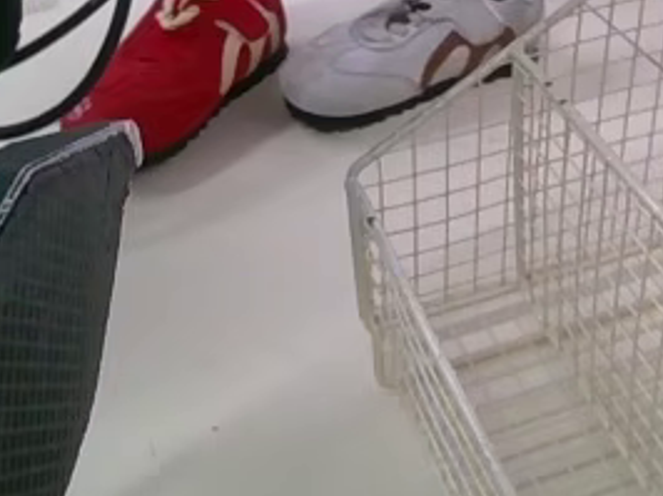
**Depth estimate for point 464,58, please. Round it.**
53 centimeters

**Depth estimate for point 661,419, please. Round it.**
39 centimeters

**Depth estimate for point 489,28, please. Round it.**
53 centimeters

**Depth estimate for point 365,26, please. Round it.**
55 centimeters

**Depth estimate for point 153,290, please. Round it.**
48 centimeters

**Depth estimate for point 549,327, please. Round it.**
43 centimeters

